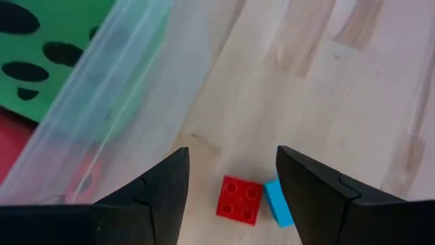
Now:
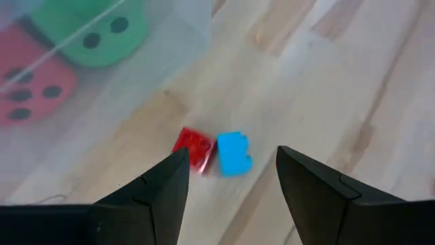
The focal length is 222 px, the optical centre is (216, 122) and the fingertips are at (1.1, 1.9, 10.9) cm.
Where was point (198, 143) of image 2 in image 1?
[246, 193]
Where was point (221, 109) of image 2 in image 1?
[257, 144]
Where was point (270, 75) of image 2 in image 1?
[301, 97]
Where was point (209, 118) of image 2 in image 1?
[247, 157]
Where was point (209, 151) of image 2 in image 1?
[259, 201]
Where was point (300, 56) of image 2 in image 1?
[329, 72]
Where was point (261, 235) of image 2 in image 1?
out of view
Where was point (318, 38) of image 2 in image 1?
[344, 48]
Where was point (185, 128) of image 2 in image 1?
[226, 177]
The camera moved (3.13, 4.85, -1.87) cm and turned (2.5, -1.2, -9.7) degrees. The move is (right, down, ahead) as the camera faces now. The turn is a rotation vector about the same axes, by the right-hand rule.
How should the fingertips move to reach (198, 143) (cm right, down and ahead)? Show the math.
Same point in image 1: (246, 193)
Lens distortion: small
Without the rotation = (246, 193) rotated by (-2.5, 1.2, 9.7) degrees = (238, 209)
Disparity in y = 209 − 143 = 66 px
Pixels from centre = 209 − 122 = 87 px
Depth = (focal length × move down − pixels from centre × move ahead) ÷ disparity = (222 × 4.85 − 87 × (-1.87)) ÷ 66 = (1076.7 − (-162.69)) ÷ 66 = 1239.39 ÷ 66 = 18.8 cm
Right of the camera = (x − centre x) × depth ÷ focal length = (198 − 216) × 18.8 ÷ 222 = -1.5 cm
Down from the camera = (y − centre y) × depth ÷ focal length = (143 − 122) × 18.8 ÷ 222 = 1.8 cm
Offset = (right, down, depth) − fingertips = (-1.5, 1.8, 18.8) − (1.1, 1.9, 10.9) = (-2.6, -0.1, 7.9) cm
Would the fingertips close on that exact spot? no
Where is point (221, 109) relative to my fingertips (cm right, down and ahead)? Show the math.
Same point in image 1: (257, 144)
Lens distortion: small
Without the rotation = (257, 144) rotated by (-2.5, 1.2, 9.7) degrees = (257, 161)
Disparity in y = 161 − 109 = 52 px
Pixels from centre = 161 − 122 = 39 px
Depth = (focal length × move down − pixels from centre × move ahead) ÷ disparity = (222 × 4.85 − 39 × (-1.87)) ÷ 52 = (1076.7 − (-72.93)) ÷ 52 = 1149.63 ÷ 52 = 22.1 cm
Right of the camera = (x − centre x) × depth ÷ focal length = (221 − 216) × 22.1 ÷ 222 = 0.5 cm
Down from the camera = (y − centre y) × depth ÷ focal length = (109 − 122) × 22.1 ÷ 222 = -1.3 cm
Offset = (right, down, depth) − fingertips = (0.5, -1.3, 22.1) − (1.1, 1.9, 10.9) = (-0.6, -3.2, 11.2) cm
Would the fingertips close on that exact spot? no
